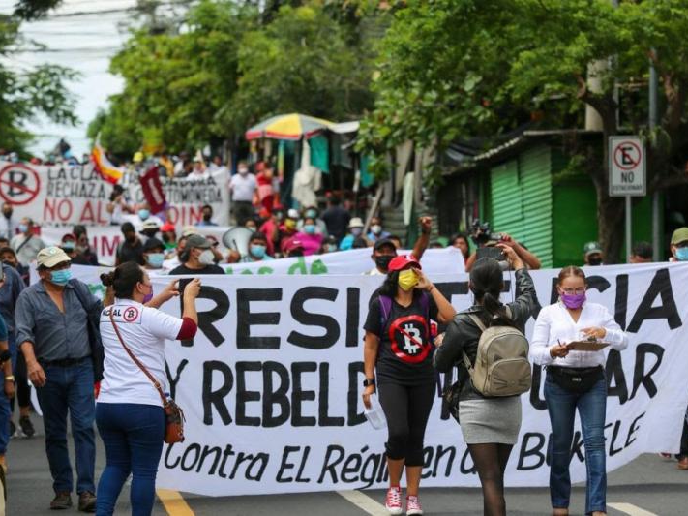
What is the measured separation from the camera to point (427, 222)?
12671 millimetres

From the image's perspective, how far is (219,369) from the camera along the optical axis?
11.4 m

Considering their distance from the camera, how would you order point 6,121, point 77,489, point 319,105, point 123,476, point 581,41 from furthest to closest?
point 6,121 → point 319,105 → point 581,41 → point 77,489 → point 123,476

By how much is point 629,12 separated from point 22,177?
1313 centimetres

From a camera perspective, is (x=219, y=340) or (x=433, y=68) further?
(x=433, y=68)

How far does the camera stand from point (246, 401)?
37.2 feet

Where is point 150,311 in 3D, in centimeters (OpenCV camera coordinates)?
(-105, 29, 870)

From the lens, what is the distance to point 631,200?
71.9 feet

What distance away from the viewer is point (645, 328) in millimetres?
11623

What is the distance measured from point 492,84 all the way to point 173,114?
109 feet

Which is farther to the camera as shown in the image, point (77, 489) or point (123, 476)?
point (77, 489)

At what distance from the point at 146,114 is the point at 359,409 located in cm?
4751

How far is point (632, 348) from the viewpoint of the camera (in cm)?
1158

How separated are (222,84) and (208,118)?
370 cm

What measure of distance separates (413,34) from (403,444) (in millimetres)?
11207

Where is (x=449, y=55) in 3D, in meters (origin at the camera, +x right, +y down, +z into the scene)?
(1.37, -2.63, 20.89)

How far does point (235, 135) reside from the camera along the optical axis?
49002mm

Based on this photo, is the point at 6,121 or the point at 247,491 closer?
the point at 247,491

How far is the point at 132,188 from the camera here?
34116 mm

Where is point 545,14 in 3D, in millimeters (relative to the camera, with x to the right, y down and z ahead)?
(2434, -2949, 19414)

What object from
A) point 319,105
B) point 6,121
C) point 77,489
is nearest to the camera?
point 77,489

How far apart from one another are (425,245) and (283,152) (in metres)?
28.8

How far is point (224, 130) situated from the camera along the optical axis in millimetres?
47563
